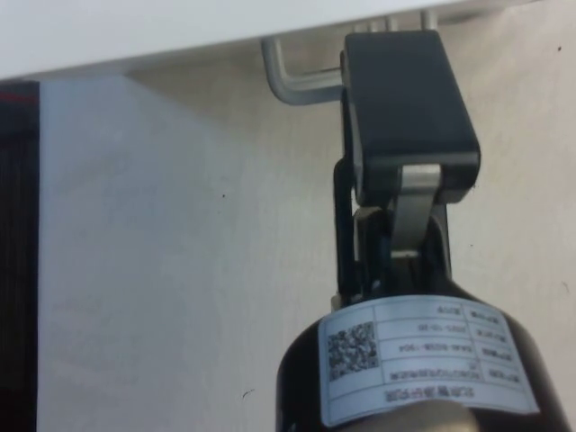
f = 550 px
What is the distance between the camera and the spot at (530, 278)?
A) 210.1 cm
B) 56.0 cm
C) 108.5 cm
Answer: B
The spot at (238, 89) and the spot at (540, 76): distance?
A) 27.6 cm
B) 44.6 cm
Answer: A
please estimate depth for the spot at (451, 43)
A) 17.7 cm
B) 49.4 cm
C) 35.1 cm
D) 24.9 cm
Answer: B
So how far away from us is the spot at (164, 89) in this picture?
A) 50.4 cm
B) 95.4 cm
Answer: A
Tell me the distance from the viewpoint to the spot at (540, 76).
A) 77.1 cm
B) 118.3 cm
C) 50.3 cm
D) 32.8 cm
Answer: C
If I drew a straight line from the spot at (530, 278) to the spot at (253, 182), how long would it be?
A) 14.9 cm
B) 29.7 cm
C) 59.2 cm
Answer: B
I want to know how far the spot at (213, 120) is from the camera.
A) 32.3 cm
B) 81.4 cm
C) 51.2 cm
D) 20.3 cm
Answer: C
